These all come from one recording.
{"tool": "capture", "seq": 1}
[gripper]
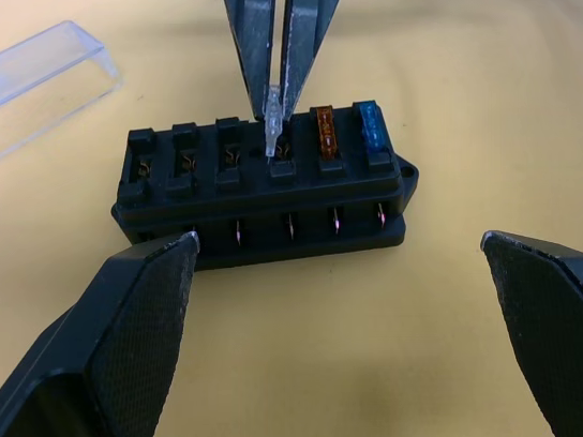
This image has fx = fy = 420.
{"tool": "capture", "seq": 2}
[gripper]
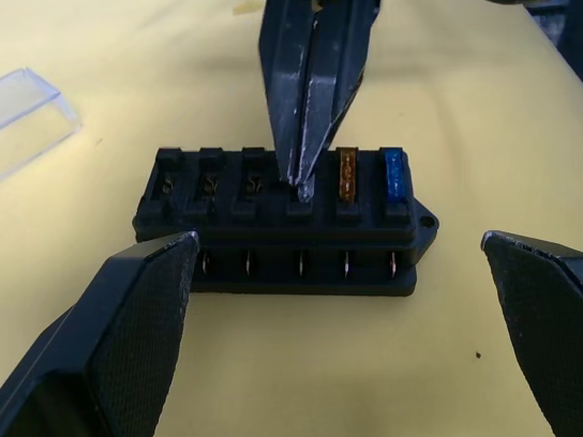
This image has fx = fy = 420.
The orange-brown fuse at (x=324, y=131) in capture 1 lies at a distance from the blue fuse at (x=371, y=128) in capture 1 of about 1.5 cm.
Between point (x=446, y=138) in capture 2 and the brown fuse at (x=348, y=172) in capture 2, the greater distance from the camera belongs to point (x=446, y=138) in capture 2.
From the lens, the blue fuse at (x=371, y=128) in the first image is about 13.2 cm away.
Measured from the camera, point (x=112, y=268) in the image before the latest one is 7.3 cm away.
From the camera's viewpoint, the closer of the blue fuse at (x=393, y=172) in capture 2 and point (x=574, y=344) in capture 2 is point (x=574, y=344) in capture 2.
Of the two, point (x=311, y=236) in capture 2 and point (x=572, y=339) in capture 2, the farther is point (x=311, y=236) in capture 2.
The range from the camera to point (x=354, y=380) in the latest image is 12.5 cm.
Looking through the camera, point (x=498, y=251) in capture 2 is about 9.5 cm away.
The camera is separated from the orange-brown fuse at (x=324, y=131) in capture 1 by 13.3 cm.
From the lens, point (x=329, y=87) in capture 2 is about 11.6 cm away.
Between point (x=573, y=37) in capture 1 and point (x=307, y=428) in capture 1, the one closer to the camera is point (x=307, y=428) in capture 1.
